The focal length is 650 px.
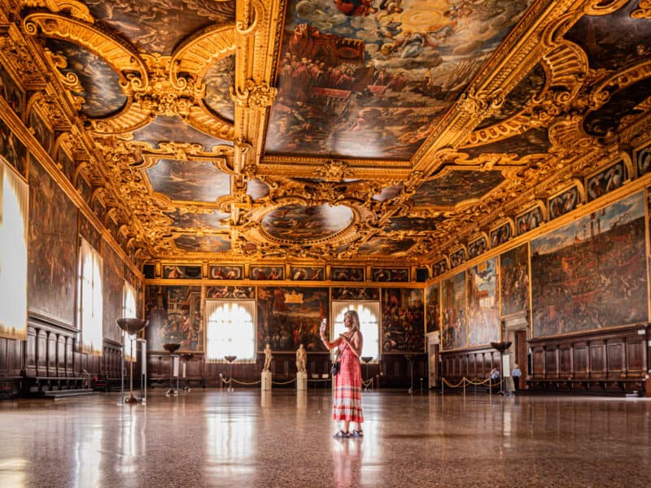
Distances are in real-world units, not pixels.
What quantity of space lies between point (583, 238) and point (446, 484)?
751 inches

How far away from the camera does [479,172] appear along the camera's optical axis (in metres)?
22.7

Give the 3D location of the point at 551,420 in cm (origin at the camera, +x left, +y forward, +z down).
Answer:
(-345, 995, 269)

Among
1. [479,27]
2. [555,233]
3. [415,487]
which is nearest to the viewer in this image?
[415,487]

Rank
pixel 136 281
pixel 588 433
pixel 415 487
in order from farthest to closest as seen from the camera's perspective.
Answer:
1. pixel 136 281
2. pixel 588 433
3. pixel 415 487

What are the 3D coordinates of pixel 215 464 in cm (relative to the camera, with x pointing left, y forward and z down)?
(88, 521, 176)

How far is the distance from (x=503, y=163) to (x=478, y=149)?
74.8 inches

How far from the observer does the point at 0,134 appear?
13.4 metres

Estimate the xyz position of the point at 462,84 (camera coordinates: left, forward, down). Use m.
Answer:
(-3.24, 15.38, -3.75)

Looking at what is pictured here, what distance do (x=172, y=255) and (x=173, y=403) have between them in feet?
75.9

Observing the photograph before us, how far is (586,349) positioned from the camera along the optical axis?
21.2 metres

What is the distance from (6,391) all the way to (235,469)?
457 inches

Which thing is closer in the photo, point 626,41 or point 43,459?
point 43,459

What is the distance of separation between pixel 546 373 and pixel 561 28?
14720mm

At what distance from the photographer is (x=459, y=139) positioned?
18734 mm

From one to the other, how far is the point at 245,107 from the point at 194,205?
38.7ft

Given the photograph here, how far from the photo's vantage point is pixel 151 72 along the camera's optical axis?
14719 millimetres

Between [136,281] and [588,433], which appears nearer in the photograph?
[588,433]

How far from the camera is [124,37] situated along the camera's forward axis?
43.2ft

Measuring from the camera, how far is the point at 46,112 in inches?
653

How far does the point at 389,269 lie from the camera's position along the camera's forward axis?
4025 cm

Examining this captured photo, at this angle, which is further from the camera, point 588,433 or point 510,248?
point 510,248

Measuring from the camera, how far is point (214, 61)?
46.2 ft
